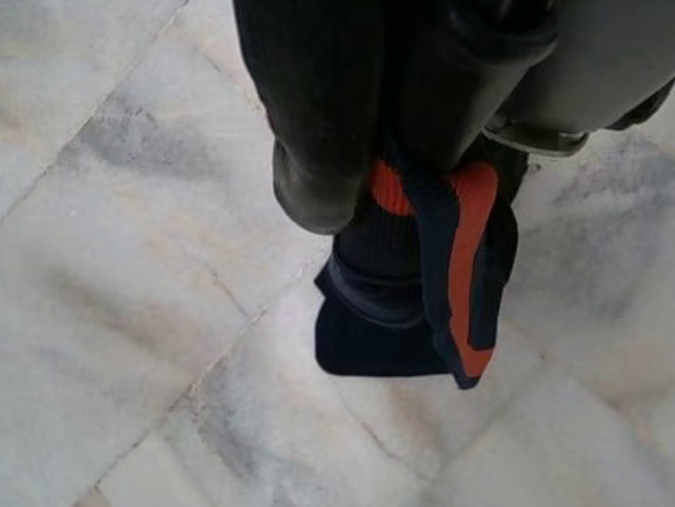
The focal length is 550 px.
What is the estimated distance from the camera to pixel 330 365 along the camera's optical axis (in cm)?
59.3

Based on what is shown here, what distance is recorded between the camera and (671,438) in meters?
0.542

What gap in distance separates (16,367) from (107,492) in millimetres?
184

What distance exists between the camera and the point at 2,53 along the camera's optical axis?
66.3 cm

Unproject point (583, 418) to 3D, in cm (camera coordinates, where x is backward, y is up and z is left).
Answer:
(-55.6, -16.9, -25.4)

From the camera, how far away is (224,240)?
621mm

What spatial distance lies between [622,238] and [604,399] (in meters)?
0.165

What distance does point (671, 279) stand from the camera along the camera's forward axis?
54.4cm

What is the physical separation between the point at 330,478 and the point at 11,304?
426 millimetres

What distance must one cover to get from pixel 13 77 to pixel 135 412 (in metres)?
0.417

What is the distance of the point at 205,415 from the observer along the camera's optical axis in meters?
0.627

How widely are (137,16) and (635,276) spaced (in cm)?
61.3

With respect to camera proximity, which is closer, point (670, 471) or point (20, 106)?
point (670, 471)

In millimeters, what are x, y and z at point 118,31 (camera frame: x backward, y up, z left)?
(-640, 254, 249)

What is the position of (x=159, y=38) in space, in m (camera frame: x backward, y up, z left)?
(-0.633, 0.244, 0.201)

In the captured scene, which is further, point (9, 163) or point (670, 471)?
point (9, 163)

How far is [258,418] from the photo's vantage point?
61.6 cm

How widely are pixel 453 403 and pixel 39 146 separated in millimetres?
557

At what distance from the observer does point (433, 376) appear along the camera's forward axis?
1.913 ft

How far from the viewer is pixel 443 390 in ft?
1.906
